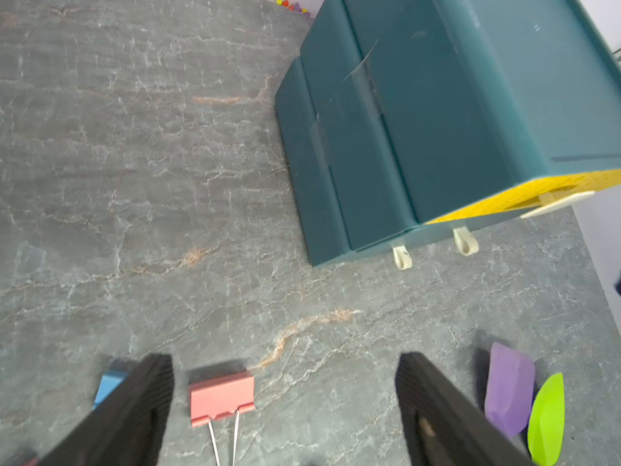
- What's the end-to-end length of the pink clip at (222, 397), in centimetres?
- 5.0 cm
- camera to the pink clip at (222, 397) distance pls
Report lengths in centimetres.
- 24.6 cm
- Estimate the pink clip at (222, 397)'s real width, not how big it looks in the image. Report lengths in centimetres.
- 3.1 cm
